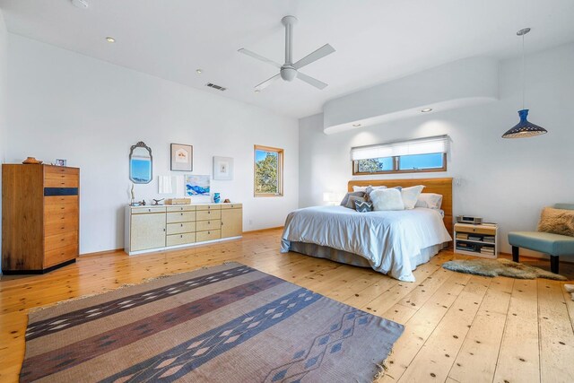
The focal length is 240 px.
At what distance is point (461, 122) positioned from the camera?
13.9 feet

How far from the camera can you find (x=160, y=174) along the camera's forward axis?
447 cm

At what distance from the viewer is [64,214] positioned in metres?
3.25

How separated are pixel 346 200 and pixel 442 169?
187 centimetres

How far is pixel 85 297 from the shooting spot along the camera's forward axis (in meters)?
2.36

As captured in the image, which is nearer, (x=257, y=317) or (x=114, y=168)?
(x=257, y=317)

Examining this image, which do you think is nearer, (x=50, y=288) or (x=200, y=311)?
(x=200, y=311)

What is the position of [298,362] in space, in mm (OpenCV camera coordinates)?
(69, 1056, 1469)

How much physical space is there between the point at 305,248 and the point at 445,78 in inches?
142

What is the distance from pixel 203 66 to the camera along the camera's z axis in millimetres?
3965

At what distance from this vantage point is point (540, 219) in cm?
344

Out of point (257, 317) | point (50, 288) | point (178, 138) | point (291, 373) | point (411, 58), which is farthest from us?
point (178, 138)

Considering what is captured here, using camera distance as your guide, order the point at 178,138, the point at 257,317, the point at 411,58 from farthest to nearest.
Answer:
the point at 178,138 → the point at 411,58 → the point at 257,317

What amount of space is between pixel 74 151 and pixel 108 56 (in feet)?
5.10

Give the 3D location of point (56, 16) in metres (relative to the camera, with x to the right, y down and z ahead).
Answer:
(-2.72, -2.07, 2.82)

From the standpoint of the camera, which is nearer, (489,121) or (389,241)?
(389,241)

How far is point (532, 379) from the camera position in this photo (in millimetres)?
1333

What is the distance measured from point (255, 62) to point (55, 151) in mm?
3237

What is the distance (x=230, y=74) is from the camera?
4.25m

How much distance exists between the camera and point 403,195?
4.20 m

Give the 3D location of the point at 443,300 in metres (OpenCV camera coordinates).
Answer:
(1.51, 1.05, 2.29)

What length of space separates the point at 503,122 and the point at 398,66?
1.91 m

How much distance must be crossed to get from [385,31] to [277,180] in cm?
434
